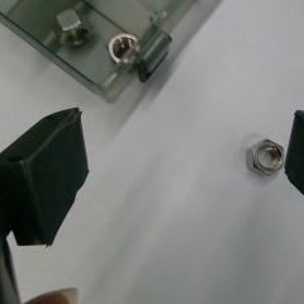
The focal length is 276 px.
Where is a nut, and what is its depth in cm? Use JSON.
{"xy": [265, 156], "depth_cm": 18.0}
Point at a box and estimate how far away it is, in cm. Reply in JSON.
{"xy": [93, 70], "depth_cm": 18.4}
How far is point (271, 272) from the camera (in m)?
0.17
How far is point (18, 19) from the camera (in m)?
0.15
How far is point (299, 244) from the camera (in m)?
0.18
